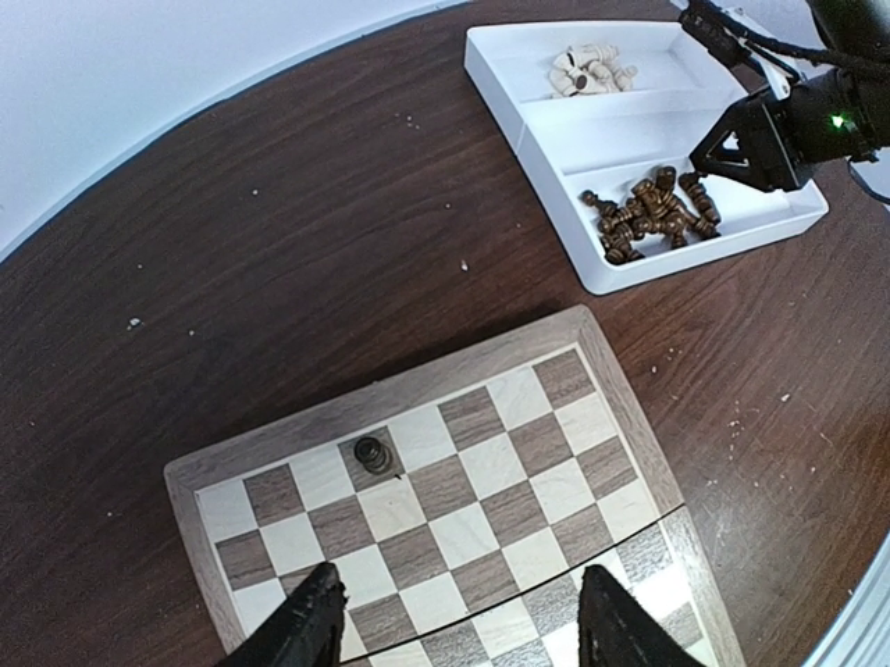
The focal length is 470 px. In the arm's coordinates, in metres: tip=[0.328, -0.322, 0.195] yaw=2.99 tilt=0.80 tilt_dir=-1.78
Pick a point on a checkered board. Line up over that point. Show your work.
Checkered board: at (515, 482)
Spot straight below the gripper: (446, 548)
Gap right in the image ≈ 0.039 m
Gap up in the image ≈ 0.037 m
Image right, in the arm's axes = (cos(yaw), sin(yaw)) = (cos(2.99), sin(2.99)) = (-0.989, 0.151)
Image up, in the arm's axes = (-sin(yaw), cos(yaw)) = (-0.151, -0.989)
Move = gap right × image right + gap up × image up = 0.039 × (-0.989, 0.151) + 0.037 × (-0.151, -0.989) = (-0.044, -0.031) m
New position = tip + move = (0.328, -0.322) + (-0.044, -0.031) = (0.284, -0.353) m
Length of the move = √((-0.044)² + (-0.031)²) = 0.054 m
Already lined up (within 0.02 m)? 0.054 ≥ 0.02, so no
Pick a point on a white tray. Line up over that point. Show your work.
White tray: at (598, 142)
Spot straight below the gripper: (446, 548)
Gap right in the image ≈ 0.127 m
Gap up in the image ≈ 0.316 m
Image right, in the arm's axes = (cos(yaw), sin(yaw)) = (cos(2.99), sin(2.99)) = (-0.989, 0.151)
Image up, in the arm's axes = (-sin(yaw), cos(yaw)) = (-0.151, -0.989)
Move = gap right × image right + gap up × image up = 0.127 × (-0.989, 0.151) + 0.316 × (-0.151, -0.989) = (-0.173, -0.293) m
New position = tip + move = (0.328, -0.322) + (-0.173, -0.293) = (0.155, -0.615) m
Length of the move = √((-0.173)² + (-0.293)²) = 0.340 m
Already lined up (within 0.02 m)? 0.340 ≥ 0.02, so no
